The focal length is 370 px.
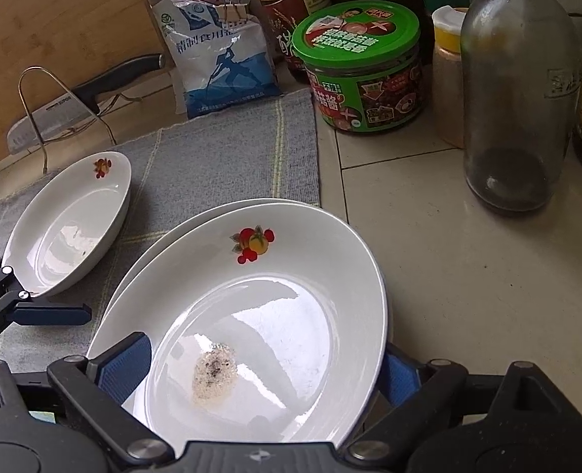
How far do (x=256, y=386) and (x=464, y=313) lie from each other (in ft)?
0.40

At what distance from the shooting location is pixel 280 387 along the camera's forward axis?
0.15m

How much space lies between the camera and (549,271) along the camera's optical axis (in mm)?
187

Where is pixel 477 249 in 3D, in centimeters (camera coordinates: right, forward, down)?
(11.5, 21.2, 0.7)

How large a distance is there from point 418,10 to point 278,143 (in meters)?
0.19

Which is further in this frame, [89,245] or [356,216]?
[89,245]

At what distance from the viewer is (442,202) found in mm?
240

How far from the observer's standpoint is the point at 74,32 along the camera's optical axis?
36.4cm

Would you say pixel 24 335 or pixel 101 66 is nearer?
pixel 24 335

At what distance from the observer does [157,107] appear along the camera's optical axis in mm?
462

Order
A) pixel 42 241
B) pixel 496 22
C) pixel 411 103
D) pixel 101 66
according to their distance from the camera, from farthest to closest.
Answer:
pixel 101 66 > pixel 42 241 > pixel 411 103 > pixel 496 22

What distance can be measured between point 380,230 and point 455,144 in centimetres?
9.7

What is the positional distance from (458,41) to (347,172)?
0.421 feet

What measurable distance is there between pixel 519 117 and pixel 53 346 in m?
0.37

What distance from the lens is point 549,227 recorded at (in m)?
0.20

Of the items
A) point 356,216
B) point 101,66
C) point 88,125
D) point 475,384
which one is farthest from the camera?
point 88,125

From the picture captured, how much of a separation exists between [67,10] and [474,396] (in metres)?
0.53

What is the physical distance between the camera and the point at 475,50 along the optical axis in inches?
6.21

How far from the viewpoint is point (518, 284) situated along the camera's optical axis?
190 mm

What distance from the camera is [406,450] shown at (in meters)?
0.06

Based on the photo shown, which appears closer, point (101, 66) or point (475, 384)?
point (475, 384)

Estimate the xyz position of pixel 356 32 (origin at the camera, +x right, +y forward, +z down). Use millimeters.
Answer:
(53, 258, -157)

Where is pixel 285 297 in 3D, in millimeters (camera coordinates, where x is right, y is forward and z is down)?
(-2, 174, 28)
